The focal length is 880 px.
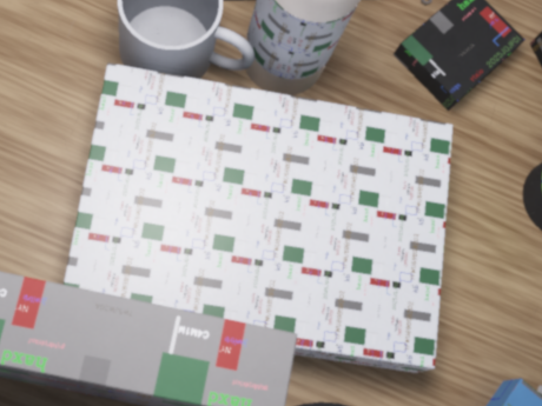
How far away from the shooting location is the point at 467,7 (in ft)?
2.685

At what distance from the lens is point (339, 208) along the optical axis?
724mm

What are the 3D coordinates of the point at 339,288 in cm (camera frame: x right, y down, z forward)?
(5.5, 6.9, 70.7)

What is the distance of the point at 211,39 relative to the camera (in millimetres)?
720

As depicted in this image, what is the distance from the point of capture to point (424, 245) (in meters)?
0.727

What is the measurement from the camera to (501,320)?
0.775 meters

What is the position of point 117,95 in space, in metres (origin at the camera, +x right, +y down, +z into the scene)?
(-0.126, -0.088, 0.719)

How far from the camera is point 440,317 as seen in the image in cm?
76.7

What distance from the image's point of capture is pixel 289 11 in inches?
25.60

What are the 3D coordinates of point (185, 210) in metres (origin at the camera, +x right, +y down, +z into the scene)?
(-0.068, 0.006, 0.704)

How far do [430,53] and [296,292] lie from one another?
26.2 cm

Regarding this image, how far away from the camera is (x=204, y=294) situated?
68.9cm

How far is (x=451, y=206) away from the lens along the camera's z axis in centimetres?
79.5
